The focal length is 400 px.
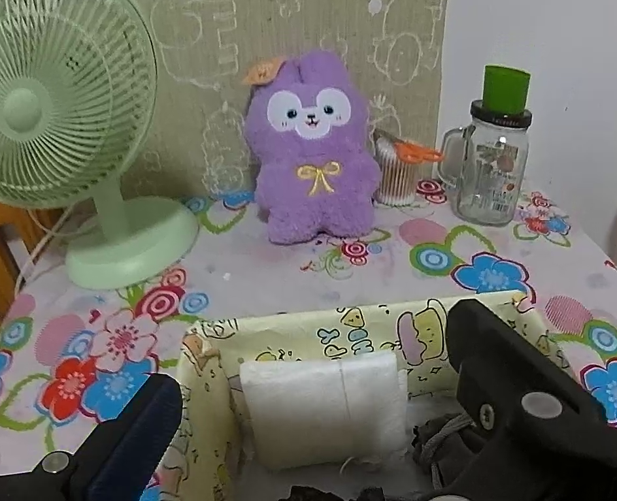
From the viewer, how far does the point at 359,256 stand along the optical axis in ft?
1.37

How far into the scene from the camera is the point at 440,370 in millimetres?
236

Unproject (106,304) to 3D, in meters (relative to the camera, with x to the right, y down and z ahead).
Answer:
(-0.208, 0.053, 0.373)

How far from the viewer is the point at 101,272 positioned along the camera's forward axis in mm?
398

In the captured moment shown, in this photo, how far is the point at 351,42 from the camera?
0.46 metres

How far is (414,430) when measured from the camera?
0.23 meters

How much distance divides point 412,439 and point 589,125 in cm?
61.1

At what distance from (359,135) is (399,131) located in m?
0.13

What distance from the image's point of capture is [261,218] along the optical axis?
493 millimetres

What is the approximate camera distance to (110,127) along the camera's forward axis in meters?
0.29

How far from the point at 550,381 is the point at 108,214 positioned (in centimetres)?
45.2

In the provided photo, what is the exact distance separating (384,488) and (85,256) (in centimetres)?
38.9

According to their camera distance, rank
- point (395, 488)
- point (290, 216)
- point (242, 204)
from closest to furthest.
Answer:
point (395, 488) → point (290, 216) → point (242, 204)

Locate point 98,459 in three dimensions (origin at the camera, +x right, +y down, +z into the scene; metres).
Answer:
(-0.048, 0.045, 0.072)

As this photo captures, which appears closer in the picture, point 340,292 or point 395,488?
point 395,488

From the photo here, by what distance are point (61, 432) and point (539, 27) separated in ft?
2.39

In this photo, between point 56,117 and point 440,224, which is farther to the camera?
point 440,224

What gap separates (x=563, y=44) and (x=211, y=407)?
2.102 ft

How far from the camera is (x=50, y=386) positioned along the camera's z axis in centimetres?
28.8

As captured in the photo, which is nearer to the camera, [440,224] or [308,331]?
[308,331]

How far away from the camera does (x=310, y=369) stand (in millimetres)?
210

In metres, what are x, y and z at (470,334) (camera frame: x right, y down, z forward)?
(0.039, 0.020, 0.091)

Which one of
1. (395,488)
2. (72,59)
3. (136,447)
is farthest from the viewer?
(72,59)
